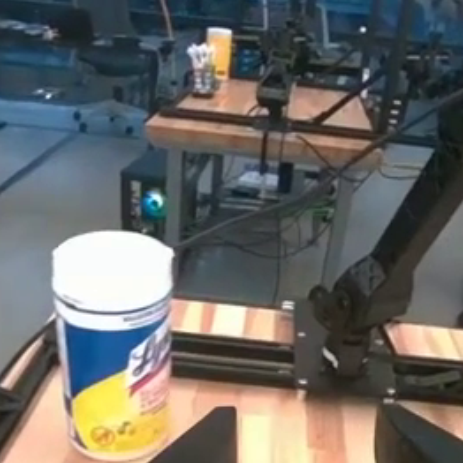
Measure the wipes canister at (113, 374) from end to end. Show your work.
Actual span ≈ 22.6 cm
Edges: (113, 232), (113, 460)
Span in pixels = 460 - 232 = 228 px
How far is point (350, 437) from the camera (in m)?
0.649
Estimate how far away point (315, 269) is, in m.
2.752
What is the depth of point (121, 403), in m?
0.543
